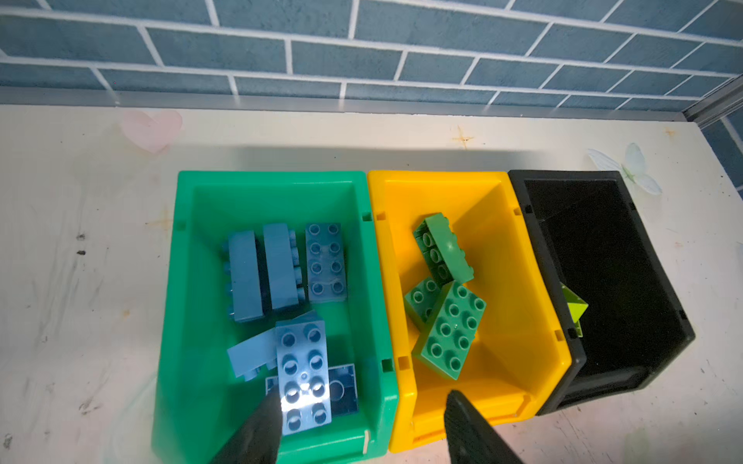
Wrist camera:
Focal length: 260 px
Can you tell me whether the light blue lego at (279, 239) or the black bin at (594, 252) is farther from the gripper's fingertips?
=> The black bin.
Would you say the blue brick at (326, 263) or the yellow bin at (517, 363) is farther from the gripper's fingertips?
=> The yellow bin.
